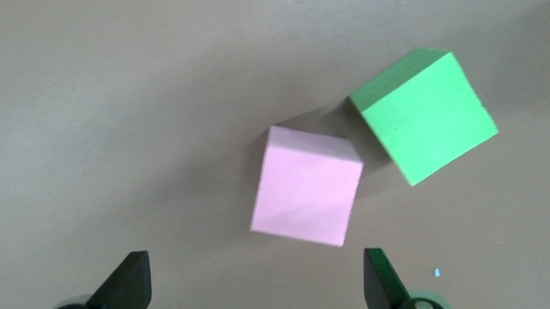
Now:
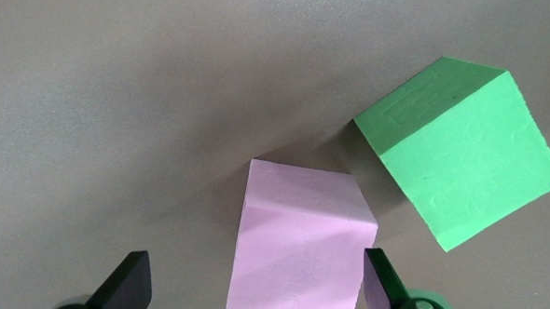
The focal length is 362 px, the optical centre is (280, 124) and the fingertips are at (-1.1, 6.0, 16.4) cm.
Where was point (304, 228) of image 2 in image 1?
[310, 165]
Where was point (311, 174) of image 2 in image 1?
[317, 136]
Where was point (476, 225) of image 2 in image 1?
[435, 165]
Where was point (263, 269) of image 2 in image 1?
[279, 196]
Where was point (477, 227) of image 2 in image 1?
[436, 167]
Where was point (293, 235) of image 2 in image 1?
[302, 169]
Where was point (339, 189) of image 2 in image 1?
[337, 145]
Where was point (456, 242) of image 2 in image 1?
[420, 178]
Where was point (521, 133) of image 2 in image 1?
[463, 97]
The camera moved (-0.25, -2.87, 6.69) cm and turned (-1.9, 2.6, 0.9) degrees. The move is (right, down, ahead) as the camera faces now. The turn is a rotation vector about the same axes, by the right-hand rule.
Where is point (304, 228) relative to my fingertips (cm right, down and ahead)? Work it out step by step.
Match in image 1: (310, 165)
Lens distortion: small
Without the rotation = (310, 165) rotated by (1.9, -2.6, -0.9) degrees = (294, 152)
Disparity in y = 152 − 228 = -76 px
Pixels from centre = 152 − 124 = 28 px
Depth = (focal length × move down − pixels from centre × move ahead) ÷ disparity = (362 × (-2.87) − 28 × 6.69) ÷ (-76) = (-1038.94 − 187.32) ÷ (-76) = -1226.26 ÷ (-76) = 16.1 cm
Right of the camera = (x − centre x) × depth ÷ focal length = (304 − 280) × 16.1 ÷ 362 = 1.1 cm
Down from the camera = (y − centre y) × depth ÷ focal length = (228 − 124) × 16.1 ÷ 362 = 4.6 cm
From the fingertips = (right, down, depth) − fingertips = (1.1, 4.6, 16.1) − (-1.1, 6.0, 16.4) = (2.2, -1.4, -0.3) cm
Between the fingers? maybe
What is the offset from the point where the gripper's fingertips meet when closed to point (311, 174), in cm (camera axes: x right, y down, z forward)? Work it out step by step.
Match in image 1: (317, 136)
Lens distortion: small
Without the rotation = (317, 136) rotated by (1.9, -2.6, -0.9) degrees = (301, 124)
Disparity in y = 124 − 174 = -50 px
Pixels from centre = 124 − 124 = 0 px
Depth = (focal length × move down − pixels from centre × move ahead) ÷ disparity = (362 × (-2.87) − 0 × 6.69) ÷ (-50) = (-1038.94 − 0) ÷ (-50) = -1038.94 ÷ (-50) = 20.8 cm
Right of the camera = (x − centre x) × depth ÷ focal length = (311 − 280) × 20.8 ÷ 362 = 1.8 cm
Down from the camera = (y − centre y) × depth ÷ focal length = (174 − 124) × 20.8 ÷ 362 = 2.9 cm
From the fingertips = (right, down, depth) − fingertips = (1.8, 2.9, 20.8) − (-1.1, 6.0, 16.4) = (2.9, -3.1, 4.4) cm
Between the fingers? no
